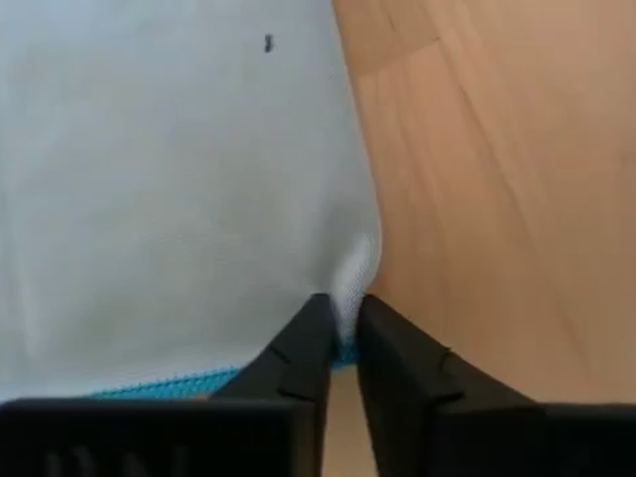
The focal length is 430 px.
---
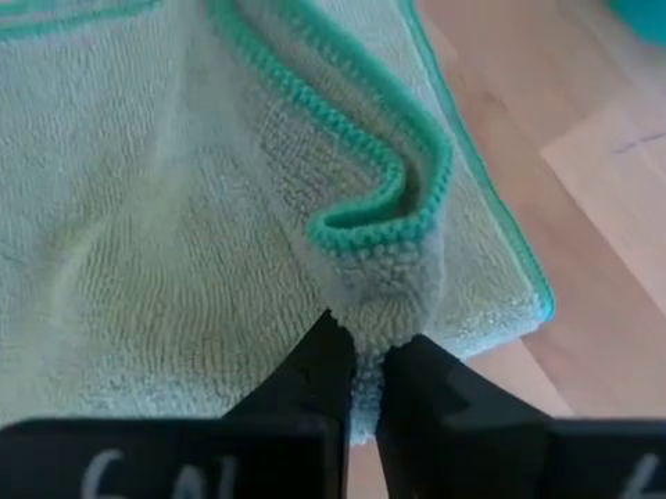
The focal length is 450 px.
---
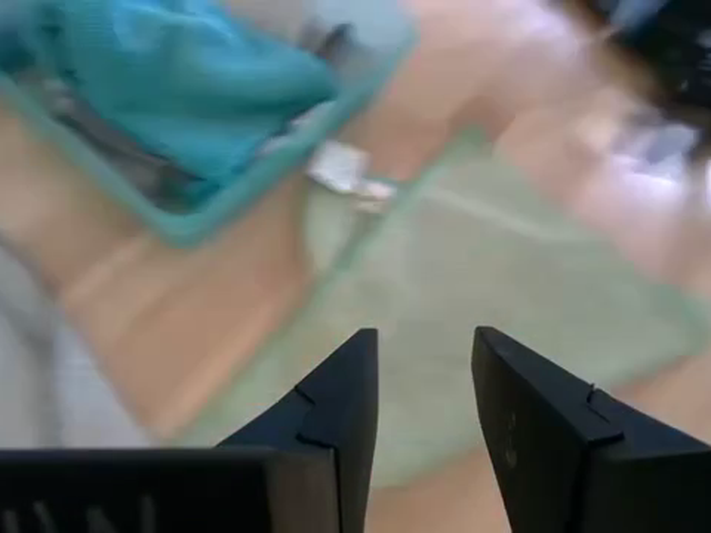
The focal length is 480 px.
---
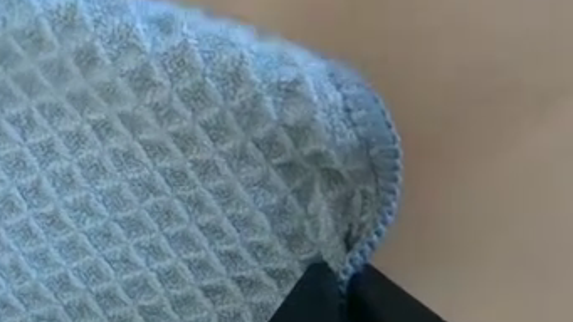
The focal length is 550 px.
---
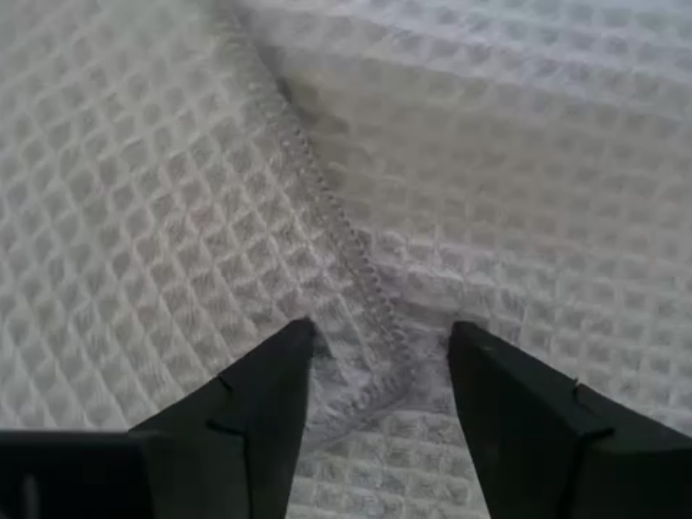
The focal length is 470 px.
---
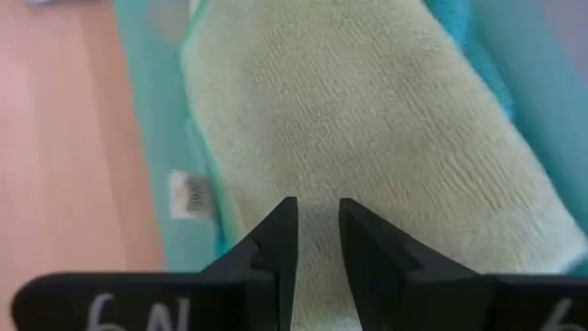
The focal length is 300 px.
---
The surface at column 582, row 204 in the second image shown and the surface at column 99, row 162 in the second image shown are 17.6 centimetres apart.
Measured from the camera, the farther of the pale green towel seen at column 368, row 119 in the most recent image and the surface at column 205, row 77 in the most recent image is the surface at column 205, row 77 in the most recent image.
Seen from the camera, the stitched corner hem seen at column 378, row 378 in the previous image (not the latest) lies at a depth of 10.7 centimetres.
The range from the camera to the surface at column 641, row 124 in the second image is 17.4 centimetres.
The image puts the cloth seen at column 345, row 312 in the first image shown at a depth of 10.5 centimetres.
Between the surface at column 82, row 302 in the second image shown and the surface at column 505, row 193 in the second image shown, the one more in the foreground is the surface at column 82, row 302 in the second image shown.
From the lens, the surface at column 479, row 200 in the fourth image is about 10.6 centimetres away.
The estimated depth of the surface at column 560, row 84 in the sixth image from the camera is 13.8 centimetres.
